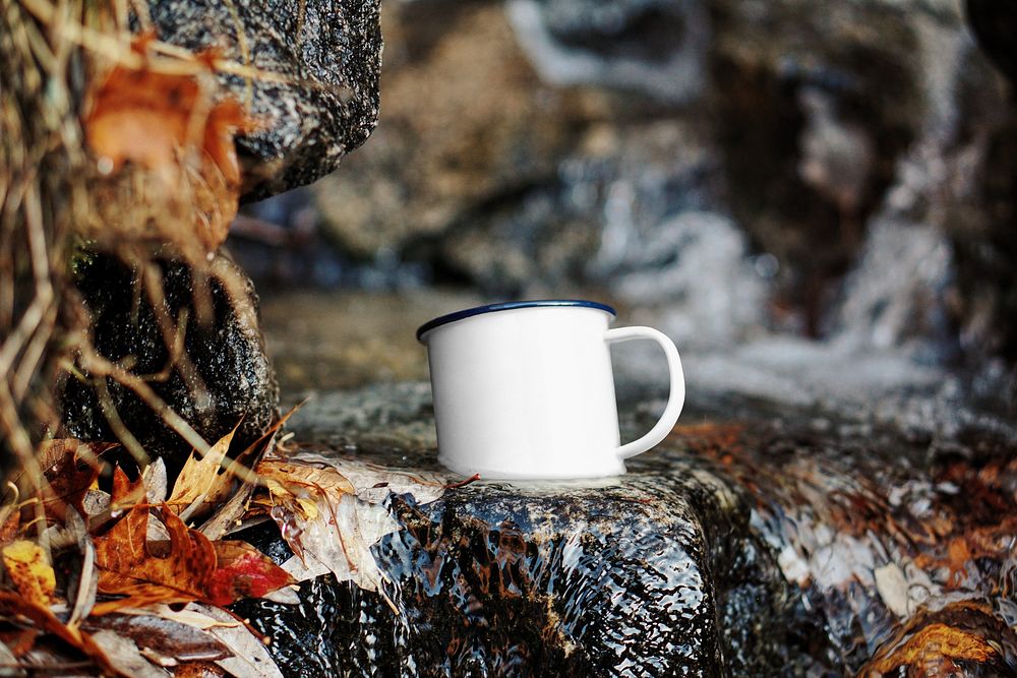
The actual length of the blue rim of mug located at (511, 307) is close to 88 mm.
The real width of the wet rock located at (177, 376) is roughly 94 mm.
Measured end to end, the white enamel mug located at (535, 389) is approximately 115 mm.
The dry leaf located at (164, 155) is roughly 76 mm across.
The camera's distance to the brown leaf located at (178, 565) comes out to 389 mm.
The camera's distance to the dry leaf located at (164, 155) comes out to 350 mm.
